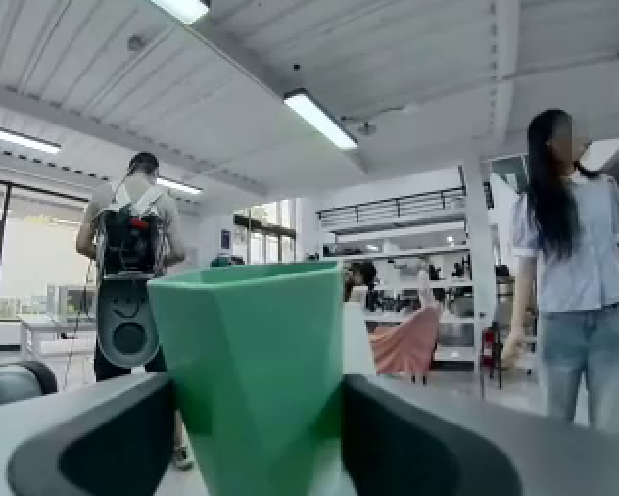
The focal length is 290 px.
(1) Please determine how far apart the point at (516, 106) and the point at (28, 277) are. In meters, please.
Solution: Estimated: 7.28 m.
(2) Please report the distance between the lens and the point at (516, 106). In meters, please.
Solution: About 3.01 m.
(3) Work out how far the point at (271, 63) is from the camera's viewpoint. In meters, please.
Solution: Its depth is about 2.25 m.
